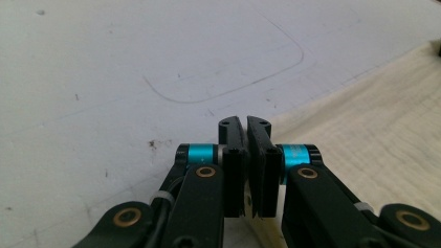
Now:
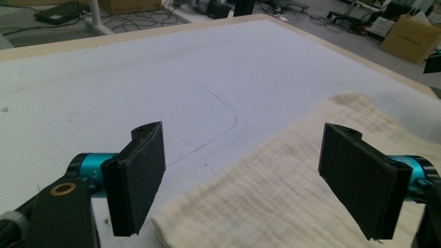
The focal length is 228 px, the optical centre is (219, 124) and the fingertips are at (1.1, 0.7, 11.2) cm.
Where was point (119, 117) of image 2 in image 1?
[167, 35]
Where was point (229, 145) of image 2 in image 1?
[296, 83]
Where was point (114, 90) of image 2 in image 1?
[161, 7]
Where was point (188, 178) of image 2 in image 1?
[246, 111]
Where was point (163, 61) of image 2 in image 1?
out of view
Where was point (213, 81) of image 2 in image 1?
[274, 11]
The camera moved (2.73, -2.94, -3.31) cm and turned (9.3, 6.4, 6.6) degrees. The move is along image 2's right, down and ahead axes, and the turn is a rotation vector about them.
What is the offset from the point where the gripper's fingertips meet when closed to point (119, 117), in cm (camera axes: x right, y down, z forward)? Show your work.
Match in image 1: (167, 35)
Lens distortion: small
With the camera's turn undone = (167, 35) rotated by (-9.3, -6.4, -6.6) degrees = (135, 81)
Shift in y = 81 - 117 = -36 px
Pixels from centre = 81 - 124 = -43 px
Depth = (focal length × move down - pixels from centre × move ahead) / shift = (228 × (-2.94) - (-43) × (-3.31)) / (-36) = (-670.32 - 142.33) / (-36) = -812.65 / (-36) = 22.6 cm
Right of the camera = (x - centre x) × depth / focal length = (119 - 219) × 22.6 / 228 = -9.9 cm
Down from the camera = (y - centre y) × depth / focal length = (117 - 124) × 22.6 / 228 = -0.7 cm
Offset = (right, down, depth) - fingertips = (-9.9, -0.7, 22.6) - (1.1, 0.7, 11.2) = (-11.0, -1.4, 11.4) cm
Between the fingers? no
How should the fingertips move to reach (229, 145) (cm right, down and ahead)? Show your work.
Match in image 1: (296, 83)
Lens distortion: small
With the camera's turn undone = (296, 83) rotated by (-9.3, -6.4, -6.6) degrees = (265, 114)
Shift in x = 265 - 229 = 36 px
Pixels from centre = 265 - 219 = 46 px
Depth = (focal length × move right - pixels from centre × move ahead) / shift = (228 × 2.73 - 46 × (-3.31)) / 36 = (622.44 - (-152.26)) / 36 = 774.7 / 36 = 21.5 cm
Right of the camera = (x - centre x) × depth / focal length = (229 - 219) × 21.5 / 228 = 0.9 cm
Down from the camera = (y - centre y) × depth / focal length = (145 - 124) × 21.5 / 228 = 2.0 cm
Offset = (right, down, depth) - fingertips = (0.9, 2.0, 21.5) - (1.1, 0.7, 11.2) = (-0.2, 1.3, 10.3) cm
Between the fingers? no
